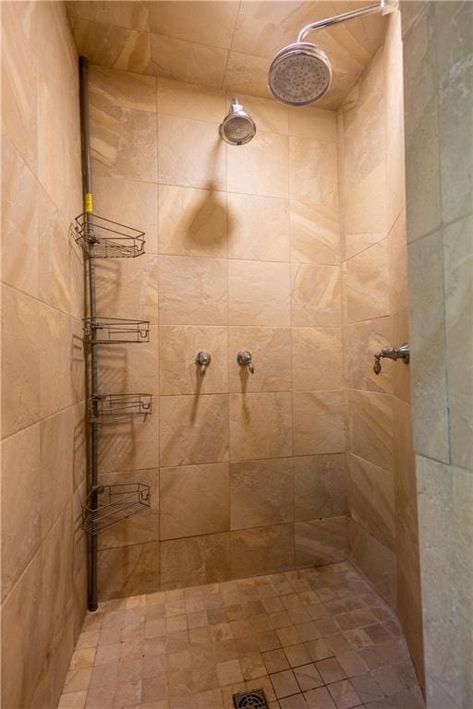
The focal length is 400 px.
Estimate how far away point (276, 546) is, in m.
1.653
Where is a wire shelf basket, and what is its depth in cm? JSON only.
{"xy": [107, 237], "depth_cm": 152.5}
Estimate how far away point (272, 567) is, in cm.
164.5
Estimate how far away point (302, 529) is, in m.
1.678
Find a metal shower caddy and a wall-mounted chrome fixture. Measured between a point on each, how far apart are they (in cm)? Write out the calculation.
Metal shower caddy: pixel (104, 333), depth ≈ 151.6 cm
Wall-mounted chrome fixture: pixel (237, 126), depth ≈ 149.6 cm
Gap across the image ≈ 92.9 cm
Depth gap = 151.6 − 149.6 = 2.0 cm
Total distance = √(gap across the image² + depth gap²) = √(92.9² + 2.0²) = 92.9 cm
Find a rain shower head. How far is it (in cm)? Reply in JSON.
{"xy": [299, 74], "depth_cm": 127.5}
